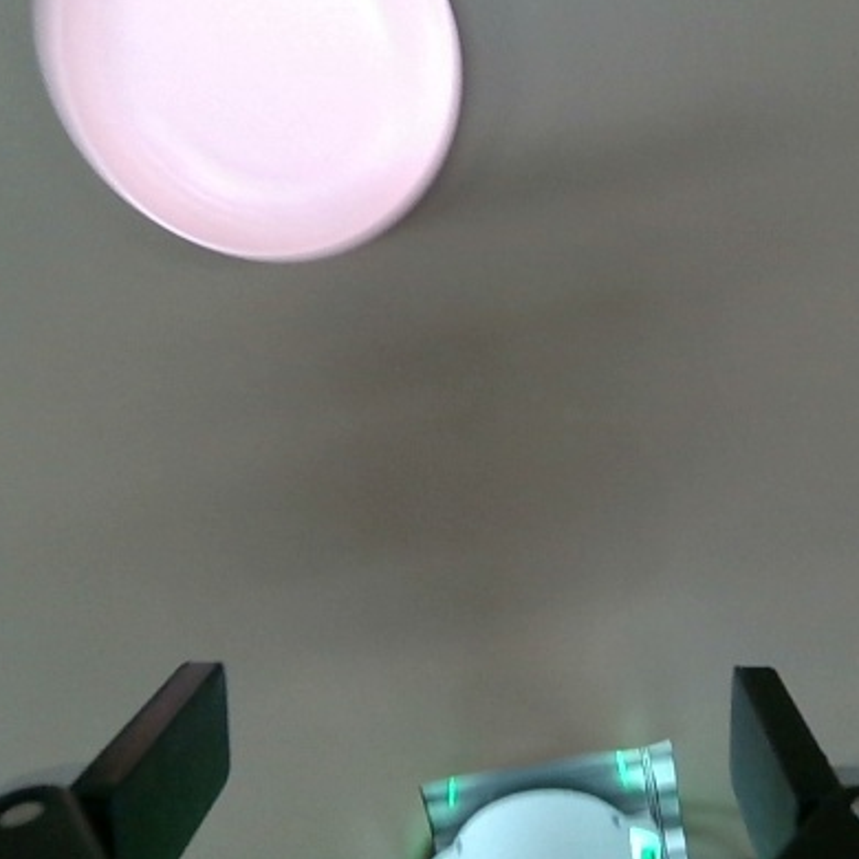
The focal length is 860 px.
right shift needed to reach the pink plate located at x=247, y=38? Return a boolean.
False
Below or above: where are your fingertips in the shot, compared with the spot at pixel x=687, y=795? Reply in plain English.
In the shot, the fingertips are above the spot at pixel x=687, y=795.
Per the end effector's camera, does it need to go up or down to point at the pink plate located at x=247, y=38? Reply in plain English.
To point straight at the pink plate located at x=247, y=38, the robot's hand shifts in its camera picture up.
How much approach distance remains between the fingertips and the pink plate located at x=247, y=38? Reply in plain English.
The remaining forward travel before the fingers are even with the pink plate located at x=247, y=38 is 11.0 inches.
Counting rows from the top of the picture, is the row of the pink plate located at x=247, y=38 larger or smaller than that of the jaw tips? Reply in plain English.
The row number is smaller for the pink plate located at x=247, y=38.
